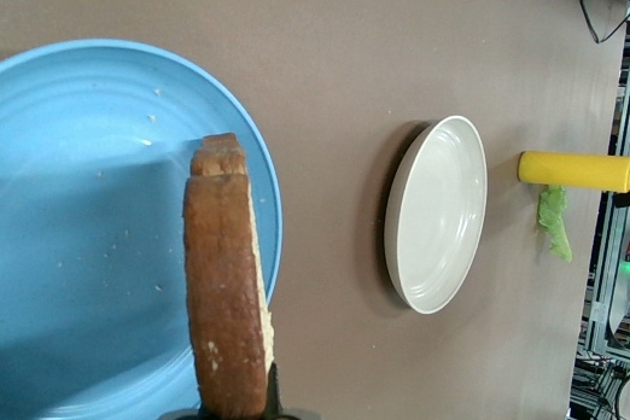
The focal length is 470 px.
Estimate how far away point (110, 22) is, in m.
0.22
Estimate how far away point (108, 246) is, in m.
0.22
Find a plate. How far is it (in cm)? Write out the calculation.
Pixel: (435, 213)
Edges: (422, 311), (448, 118)
Size in pixels = sqrt((448 - 422)**2 + (311 - 118)**2) = 195 px
True size ~ 19.3 cm
Distance from the camera = focal length * true size / size in pixels = 470 * 19.3 / 195 = 46.5 cm
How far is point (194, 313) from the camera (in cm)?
11.4
